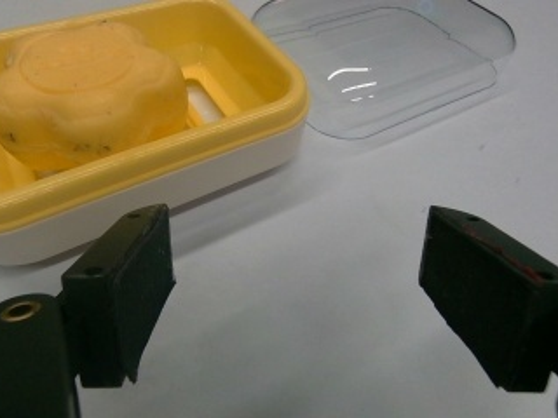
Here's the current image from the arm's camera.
* **camera depth of the point at <288, 39>:** 22.5 cm.
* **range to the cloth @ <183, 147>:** Not in view.
* **orange flower-shaped soap pixel:** <86, 93>
* **shallower of the point at <462, 269> and the point at <121, 201>:** The point at <462, 269>.
